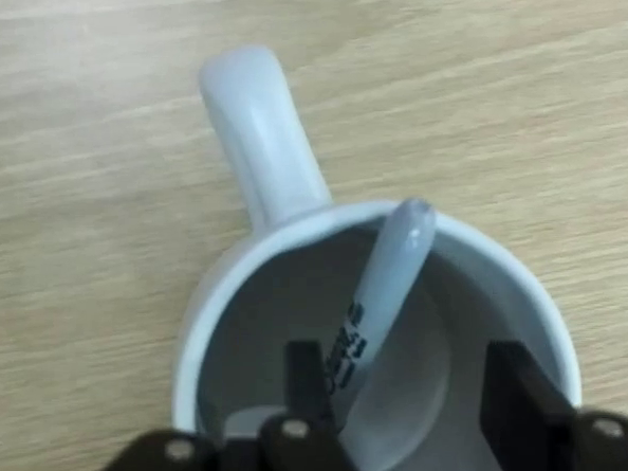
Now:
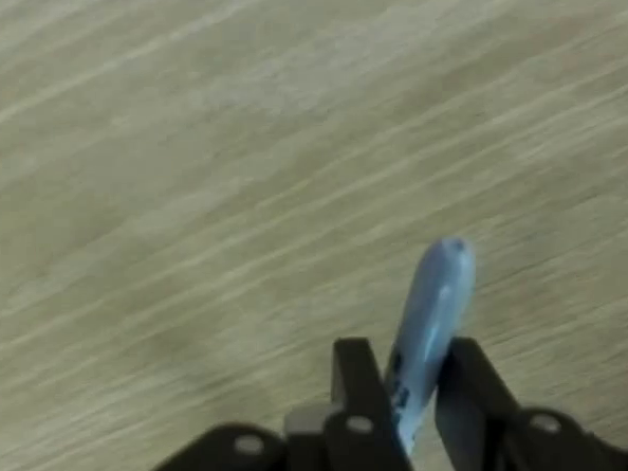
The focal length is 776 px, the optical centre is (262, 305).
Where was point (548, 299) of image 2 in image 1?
[30, 324]
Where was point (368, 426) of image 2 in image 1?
on the gripper
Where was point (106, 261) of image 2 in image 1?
out of view
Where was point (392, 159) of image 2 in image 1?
out of view
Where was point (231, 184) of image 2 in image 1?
out of view
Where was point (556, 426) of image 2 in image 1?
on the gripper
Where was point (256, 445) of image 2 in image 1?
on the gripper
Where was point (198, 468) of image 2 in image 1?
on the gripper
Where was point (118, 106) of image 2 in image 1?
out of view
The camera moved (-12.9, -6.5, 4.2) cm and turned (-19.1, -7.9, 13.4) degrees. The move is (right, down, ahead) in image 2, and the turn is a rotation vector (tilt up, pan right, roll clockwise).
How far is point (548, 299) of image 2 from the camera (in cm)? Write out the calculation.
In image 1: (30, 324)
Lens distortion: small
Corrected for the turn = (30, 324) rotated by (19.1, 7.9, -13.4) degrees = (116, 106)
Parallax in x = 116 - 548 = -432 px
Pixels from centre = 116 - 262 = -146 px
Depth = (focal length × move right - pixels from centre × move ahead) / parallax = (776 × (-12.9) - (-146) × 4.2) / (-432) = (-10010.4 - (-613.2)) / (-432) = -9397.2 / (-432) = 21.8 cm
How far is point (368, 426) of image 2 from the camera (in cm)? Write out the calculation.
In image 1: it moves with the camera, so can't triangulate
Depth ≈ 12.7 cm
